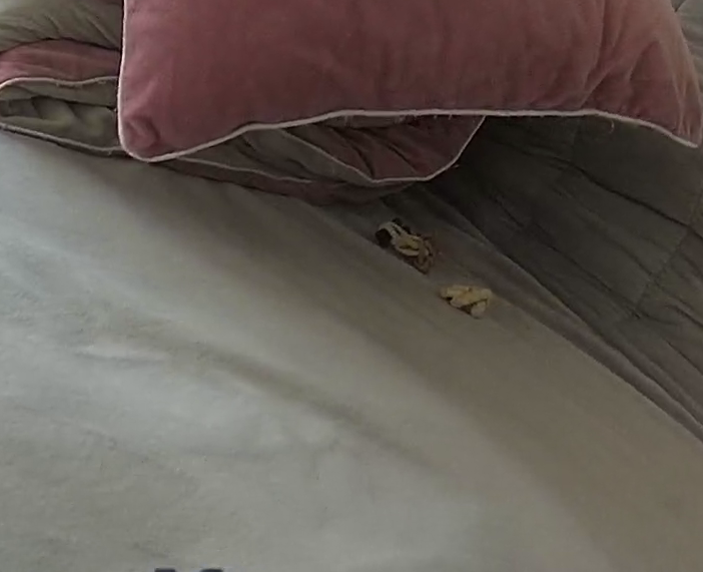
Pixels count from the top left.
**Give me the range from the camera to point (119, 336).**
27.8 cm.

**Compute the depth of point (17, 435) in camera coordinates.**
19.5 cm.

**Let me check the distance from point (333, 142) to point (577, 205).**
24.2 cm.

